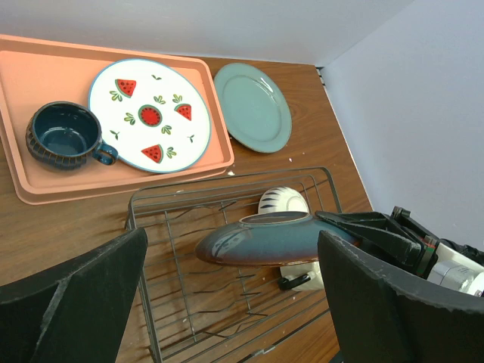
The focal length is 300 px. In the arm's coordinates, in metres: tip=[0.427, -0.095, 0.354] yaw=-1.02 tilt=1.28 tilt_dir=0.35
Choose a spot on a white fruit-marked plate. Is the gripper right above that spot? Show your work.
White fruit-marked plate: at (153, 116)
Where the gripper would land: (102, 274)
Offset right in the image ≈ 0.033 m
Offset up in the image ≈ 0.253 m
Image right, in the arm's axes = (cos(yaw), sin(yaw)) = (cos(-1.02), sin(-1.02)) = (0.523, -0.852)
Image up, in the arm's axes = (-sin(yaw), cos(yaw)) = (0.852, 0.523)
Move = offset right × image right + offset up × image up = 0.033 × (0.523, -0.852) + 0.253 × (0.852, 0.523) = (0.233, 0.104) m
New position = tip + move = (0.427, -0.095) + (0.233, 0.104) = (0.660, 0.009) m
Distance to move = √(0.233² + 0.104²) = 0.255 m
Lined up (within 0.02 m)? 0.255 ≥ 0.02, so no
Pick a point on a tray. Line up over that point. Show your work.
Tray: at (42, 72)
Where the gripper would land: (102, 274)
Offset right in the image ≈ -0.128 m
Offset up in the image ≈ 0.269 m
Image right, in the arm's axes = (cos(yaw), sin(yaw)) = (cos(-1.02), sin(-1.02)) = (0.523, -0.852)
Image up, in the arm's axes = (-sin(yaw), cos(yaw)) = (0.852, 0.523)
Move = offset right × image right + offset up × image up = -0.128 × (0.523, -0.852) + 0.269 × (0.852, 0.523) = (0.162, 0.250) m
New position = tip + move = (0.427, -0.095) + (0.162, 0.250) = (0.589, 0.155) m
Distance to move = √(0.162² + 0.250²) = 0.298 m
Lined up before the move (within 0.02 m)? 0.298 ≥ 0.02, so no
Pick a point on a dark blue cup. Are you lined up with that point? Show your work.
Dark blue cup: at (64, 135)
Where the gripper would land: (102, 274)
Offset right in the image ≈ -0.083 m
Offset up in the image ≈ 0.178 m
Image right, in the arm's axes = (cos(yaw), sin(yaw)) = (cos(-1.02), sin(-1.02)) = (0.523, -0.852)
Image up, in the arm's axes = (-sin(yaw), cos(yaw)) = (0.852, 0.523)
Move = offset right × image right + offset up × image up = -0.083 × (0.523, -0.852) + 0.178 × (0.852, 0.523) = (0.108, 0.164) m
New position = tip + move = (0.427, -0.095) + (0.108, 0.164) = (0.535, 0.069) m
Distance to move = √(0.108² + 0.164²) = 0.196 m
Lined up (within 0.02 m)? 0.196 ≥ 0.02, so no
